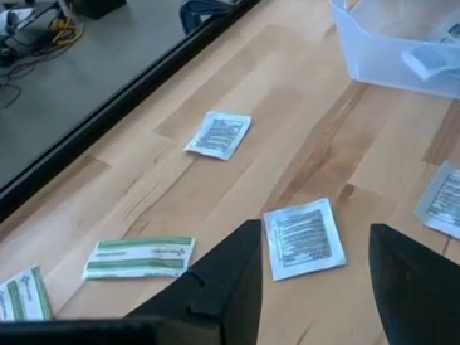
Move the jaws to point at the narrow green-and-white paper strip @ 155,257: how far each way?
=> left: 4.3 inches, then down: 4.5 inches
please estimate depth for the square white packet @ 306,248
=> 11.4 inches
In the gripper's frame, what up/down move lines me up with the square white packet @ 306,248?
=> down: 3.8 inches
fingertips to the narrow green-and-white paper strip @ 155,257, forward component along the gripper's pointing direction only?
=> 6.8 inches
